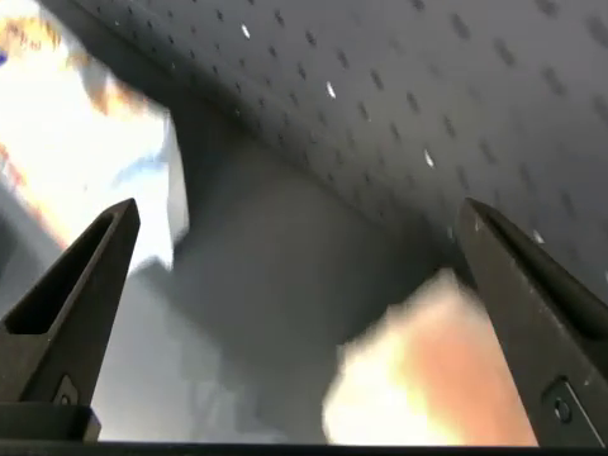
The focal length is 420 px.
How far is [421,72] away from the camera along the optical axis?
0.251 m

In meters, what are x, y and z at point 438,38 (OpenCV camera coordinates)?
(0.073, -0.103, 0.235)

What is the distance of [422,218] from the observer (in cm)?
31.1

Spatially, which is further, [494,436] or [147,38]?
[147,38]

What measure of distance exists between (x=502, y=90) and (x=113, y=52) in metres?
0.322

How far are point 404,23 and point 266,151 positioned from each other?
145 mm

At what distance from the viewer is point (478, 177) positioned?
0.880ft

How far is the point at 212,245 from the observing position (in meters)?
0.292

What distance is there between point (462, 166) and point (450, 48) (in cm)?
7.2

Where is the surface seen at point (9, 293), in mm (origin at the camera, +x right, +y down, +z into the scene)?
(-186, 41, 245)

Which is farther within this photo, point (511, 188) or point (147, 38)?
point (147, 38)

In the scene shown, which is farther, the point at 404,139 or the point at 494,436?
the point at 404,139

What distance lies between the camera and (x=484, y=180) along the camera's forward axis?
0.267 meters

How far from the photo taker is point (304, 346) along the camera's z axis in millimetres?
273

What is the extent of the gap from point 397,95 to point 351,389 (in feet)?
0.591

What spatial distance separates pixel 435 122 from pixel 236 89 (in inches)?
6.42

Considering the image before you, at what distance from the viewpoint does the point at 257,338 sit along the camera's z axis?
0.268 meters

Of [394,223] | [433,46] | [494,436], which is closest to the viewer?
[494,436]

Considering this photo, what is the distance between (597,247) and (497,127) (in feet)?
0.292

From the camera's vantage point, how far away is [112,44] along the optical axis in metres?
0.371

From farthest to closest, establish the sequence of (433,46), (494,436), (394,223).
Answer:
(394,223) → (433,46) → (494,436)

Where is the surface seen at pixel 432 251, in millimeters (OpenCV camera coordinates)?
(94, 18, 321)

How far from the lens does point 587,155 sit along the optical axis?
225 millimetres
